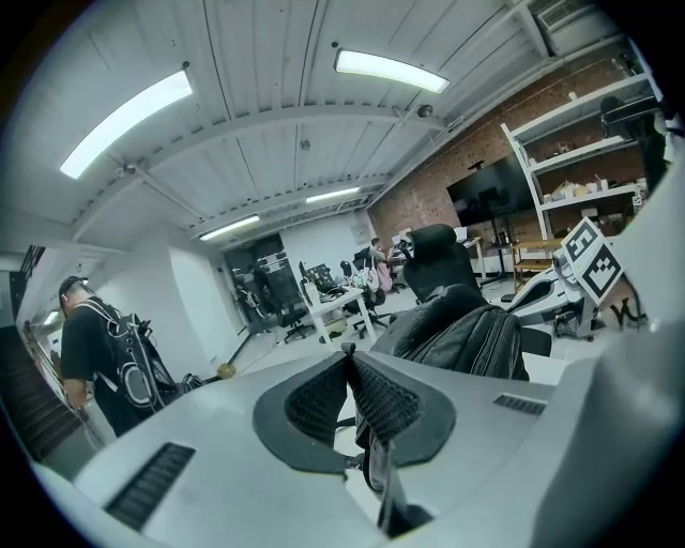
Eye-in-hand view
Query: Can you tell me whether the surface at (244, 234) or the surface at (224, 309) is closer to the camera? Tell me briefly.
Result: the surface at (224, 309)
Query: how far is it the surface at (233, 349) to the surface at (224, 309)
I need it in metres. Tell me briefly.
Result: approx 0.93 meters
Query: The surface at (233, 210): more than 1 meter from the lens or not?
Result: Yes.
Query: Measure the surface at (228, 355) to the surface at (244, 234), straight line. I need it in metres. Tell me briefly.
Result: Straight line: 2.88 meters.
